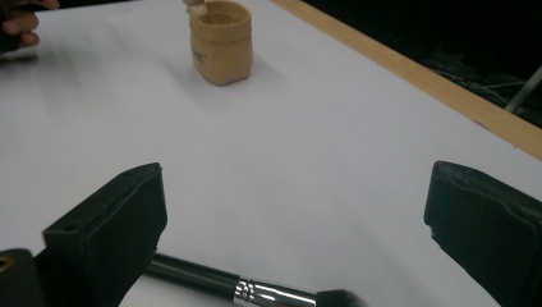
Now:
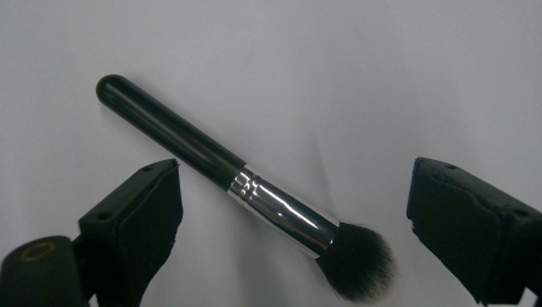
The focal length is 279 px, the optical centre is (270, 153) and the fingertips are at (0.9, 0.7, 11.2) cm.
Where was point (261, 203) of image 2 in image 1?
[258, 297]
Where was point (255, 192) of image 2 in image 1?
[252, 290]
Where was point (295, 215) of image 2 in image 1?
[284, 296]
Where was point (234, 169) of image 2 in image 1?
[233, 281]
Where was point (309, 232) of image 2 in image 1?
[297, 304]
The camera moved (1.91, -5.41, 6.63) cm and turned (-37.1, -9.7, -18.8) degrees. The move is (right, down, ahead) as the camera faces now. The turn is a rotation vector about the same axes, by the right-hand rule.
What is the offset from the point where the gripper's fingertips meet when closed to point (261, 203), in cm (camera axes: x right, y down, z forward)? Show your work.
Match in image 1: (258, 297)
Lens distortion: small
Corrected for the turn = (258, 297) rotated by (37.1, 9.7, 18.8) degrees = (292, 105)
Disparity in y = 105 - 203 = -98 px
Pixels from centre = 105 - 153 = -48 px
Depth = (focal length × move down - pixels from centre × move ahead) / disparity = (279 × (-5.41) - (-48) × 6.63) / (-98) = (-1509.39 - (-318.24)) / (-98) = -1191.15 / (-98) = 12.2 cm
Right of the camera = (x - centre x) × depth / focal length = (261 - 270) × 12.2 / 279 = -0.4 cm
Down from the camera = (y - centre y) × depth / focal length = (203 - 153) × 12.2 / 279 = 2.2 cm
Offset = (right, down, depth) - fingertips = (-0.4, 2.2, 12.2) - (0.9, 0.7, 11.2) = (-1.3, 1.5, 1.0) cm
Is that point where the fingertips would close? maybe
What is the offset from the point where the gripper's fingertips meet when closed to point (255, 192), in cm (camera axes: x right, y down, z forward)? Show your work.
Match in image 1: (252, 290)
Lens distortion: small
Corrected for the turn = (252, 290) rotated by (37.1, 9.7, 18.8) degrees = (289, 97)
Disparity in y = 97 - 192 = -95 px
Pixels from centre = 97 - 153 = -56 px
Depth = (focal length × move down - pixels from centre × move ahead) / disparity = (279 × (-5.41) - (-56) × 6.63) / (-95) = (-1509.39 - (-371.28)) / (-95) = -1138.11 / (-95) = 12.0 cm
Right of the camera = (x - centre x) × depth / focal length = (255 - 270) × 12.0 / 279 = -0.6 cm
Down from the camera = (y - centre y) × depth / focal length = (192 - 153) × 12.0 / 279 = 1.7 cm
Offset = (right, down, depth) - fingertips = (-0.6, 1.7, 12.0) - (0.9, 0.7, 11.2) = (-1.5, 1.0, 0.8) cm
Is that point where the fingertips would close? maybe
